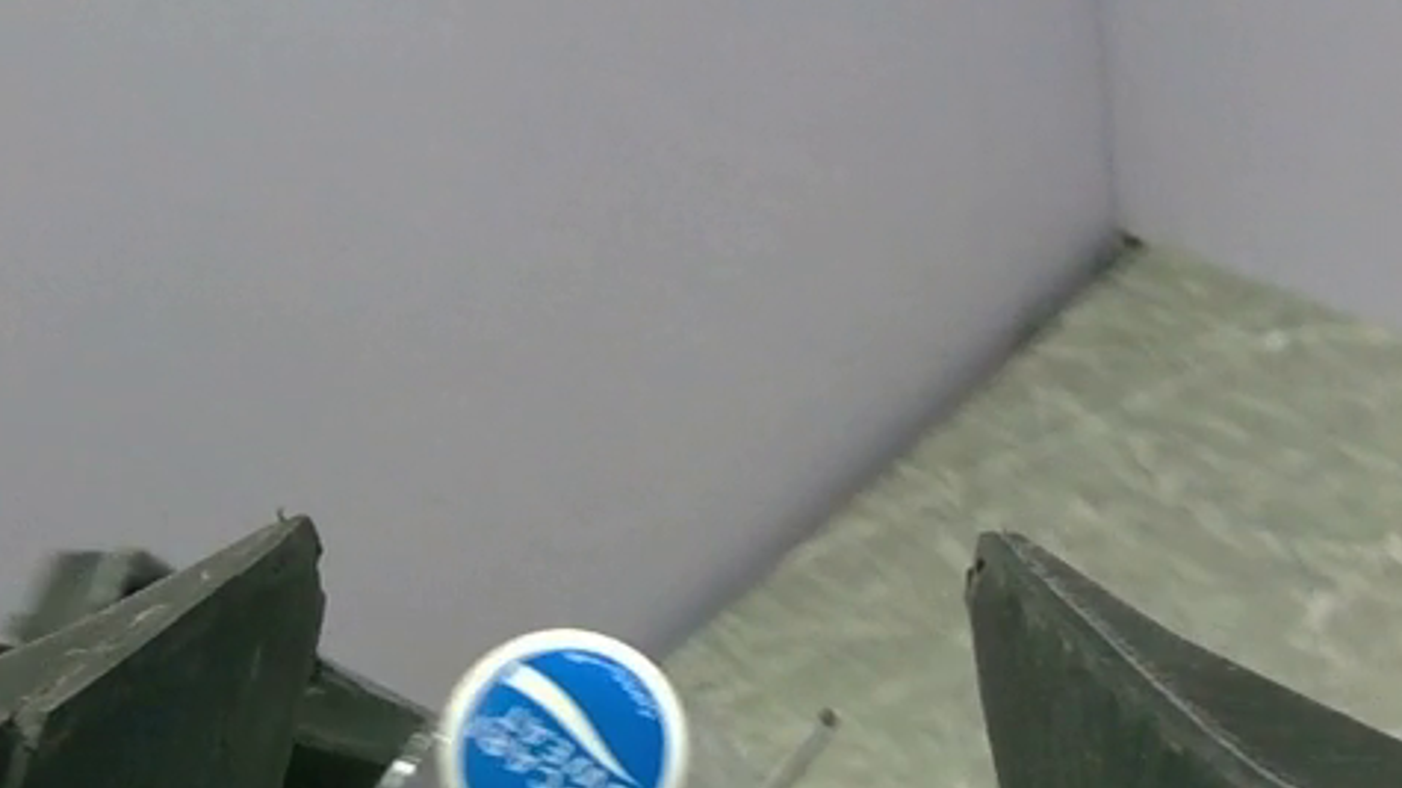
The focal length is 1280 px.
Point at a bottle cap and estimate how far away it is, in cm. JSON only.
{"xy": [565, 724], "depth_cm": 15.1}
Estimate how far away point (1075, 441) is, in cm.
84.2
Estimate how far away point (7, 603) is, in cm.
58.3
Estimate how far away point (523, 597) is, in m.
0.761
